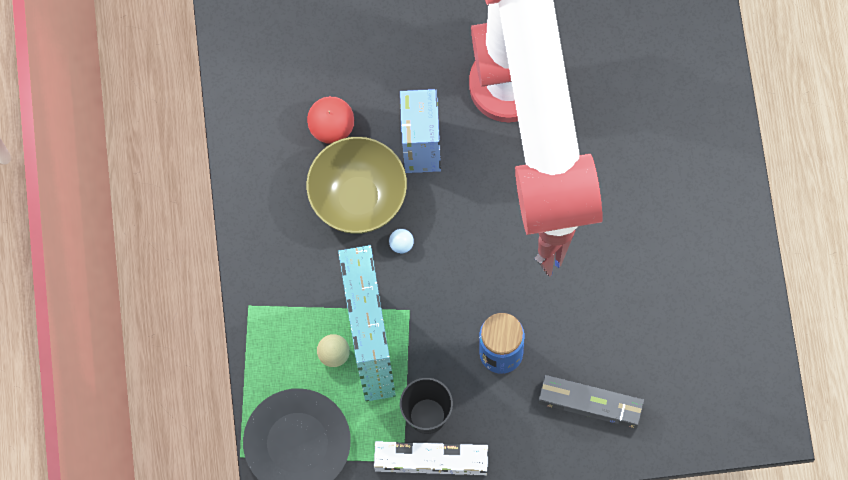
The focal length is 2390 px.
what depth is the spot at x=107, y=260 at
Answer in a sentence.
Relative to the camera, the spot at x=107, y=260 sits at a depth of 15.8 ft.
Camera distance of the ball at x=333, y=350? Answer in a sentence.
The image puts the ball at x=333, y=350 at a depth of 13.5 ft.
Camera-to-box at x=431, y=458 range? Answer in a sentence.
The estimated depth of the box at x=431, y=458 from the camera is 13.3 ft.
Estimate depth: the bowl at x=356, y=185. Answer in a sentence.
The z-distance from the camera to the bowl at x=356, y=185 is 13.9 ft.
